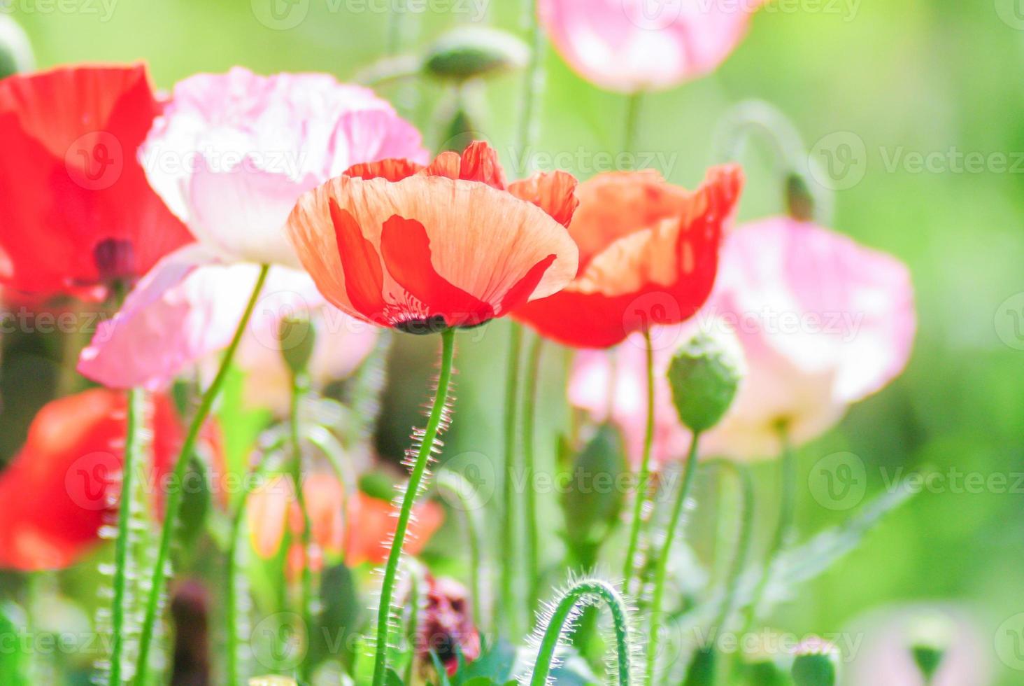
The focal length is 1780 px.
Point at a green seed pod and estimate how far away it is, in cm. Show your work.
Pixel: (474, 53)
Edges: (424, 59), (529, 48)
Span in the image = sqrt((529 - 424)^2 + (59 - 48)^2) = 106 px
True span ≈ 3.1 cm
Distance = focal length * true span / span in the image = 1780 * 3.1 / 106 = 52.1 cm
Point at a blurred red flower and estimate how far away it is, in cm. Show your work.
Pixel: (637, 255)
Edges: (551, 337), (735, 165)
Span in the image = sqrt((735 - 551)^2 + (337 - 165)^2) = 252 px
True span ≈ 6.2 cm
Distance = focal length * true span / span in the image = 1780 * 6.2 / 252 = 43.8 cm
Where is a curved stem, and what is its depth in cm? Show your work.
Pixel: (178, 480)
Edges: (135, 680), (264, 264)
Span in the image = sqrt((264 - 135)^2 + (680 - 264)^2) = 436 px
True span ≈ 10.1 cm
Distance = focal length * true span / span in the image = 1780 * 10.1 / 436 = 41.2 cm
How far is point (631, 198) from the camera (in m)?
0.44
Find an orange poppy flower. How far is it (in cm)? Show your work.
Pixel: (436, 239)
Edges: (293, 243), (569, 237)
Span in the image = sqrt((569 - 293)^2 + (243 - 237)^2) = 276 px
True span ≈ 5.8 cm
Distance = focal length * true span / span in the image = 1780 * 5.8 / 276 = 37.4 cm
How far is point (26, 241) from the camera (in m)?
0.45
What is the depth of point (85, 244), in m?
0.45
